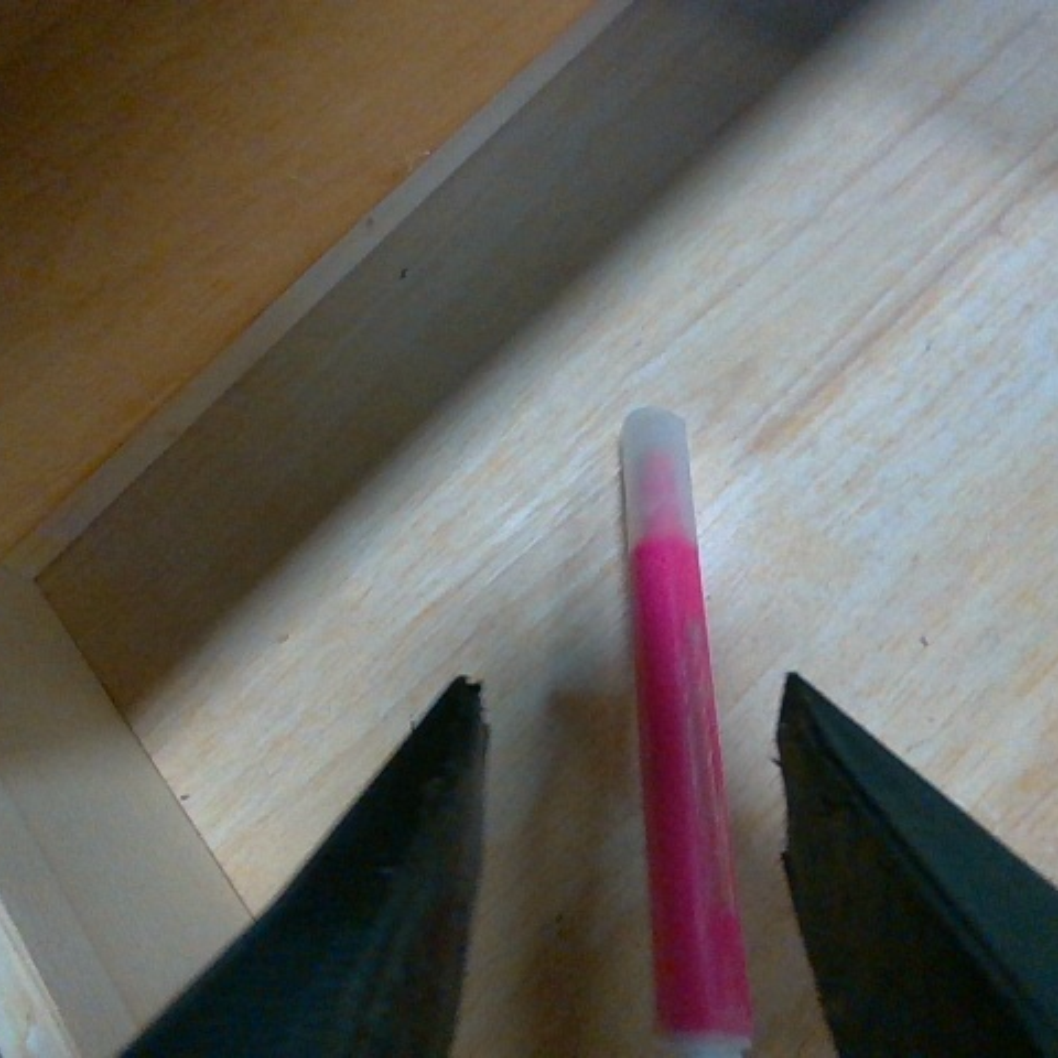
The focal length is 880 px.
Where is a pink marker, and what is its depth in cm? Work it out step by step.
Pixel: (682, 836)
Edge pixels: (640, 736), (720, 731)
Size in the image = √((720 - 640)² + (736 - 731)²) = 80 px
Real size ≈ 1.5 cm
Distance = focal length × real size / size in the image = 880 × 1.5 / 80 = 16.5 cm
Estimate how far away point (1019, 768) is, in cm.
16.9
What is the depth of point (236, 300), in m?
0.110
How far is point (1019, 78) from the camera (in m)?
0.228
